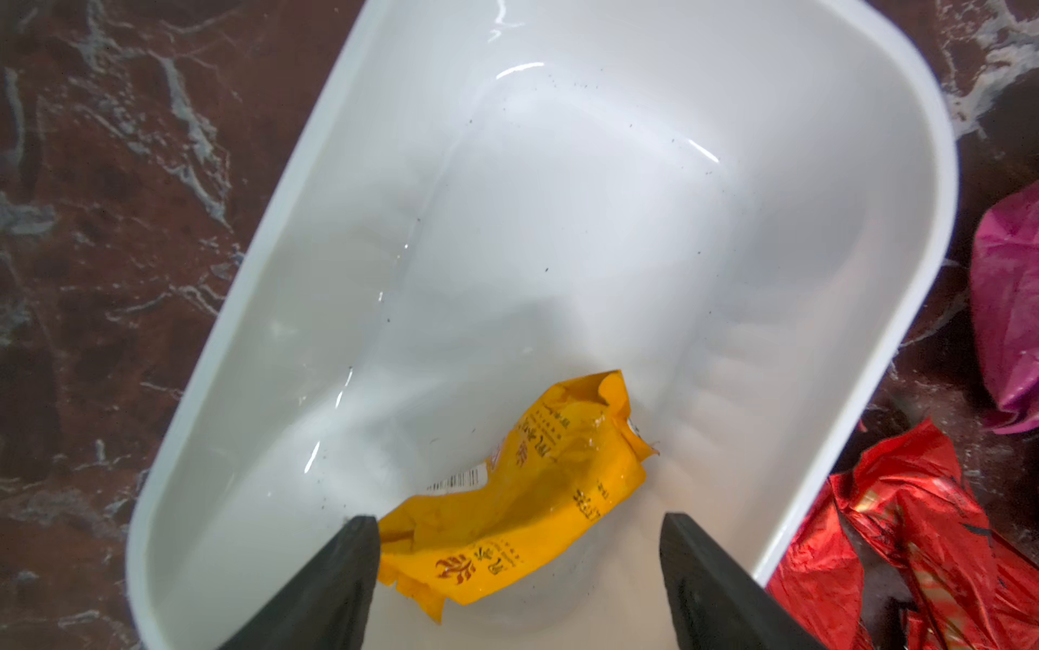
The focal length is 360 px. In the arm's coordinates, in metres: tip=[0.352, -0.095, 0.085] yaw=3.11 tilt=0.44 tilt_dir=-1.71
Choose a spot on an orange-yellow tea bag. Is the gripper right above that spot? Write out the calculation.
Orange-yellow tea bag: at (463, 543)
Spot straight below the gripper: (514, 482)
Gap right in the picture ~ -0.017 m
Gap up in the picture ~ -0.020 m
Picture right, in the arm's axes = (cos(yaw), sin(yaw)) = (cos(3.11), sin(3.11)) = (-1.000, 0.032)
Picture up, in the arm's axes = (-sin(yaw), cos(yaw)) = (-0.032, -1.000)
Move = gap right * picture right + gap up * picture up = -0.017 * (-1.000, 0.032) + (-0.020) * (-0.032, -1.000) = (0.018, 0.019) m
New position = tip + move = (0.352, -0.095) + (0.018, 0.019) = (0.370, -0.076) m
Distance to move = sqrt(0.018**2 + 0.019**2) = 0.026 m
Lined up (within 0.02 m)? 0.026 >= 0.02, so no
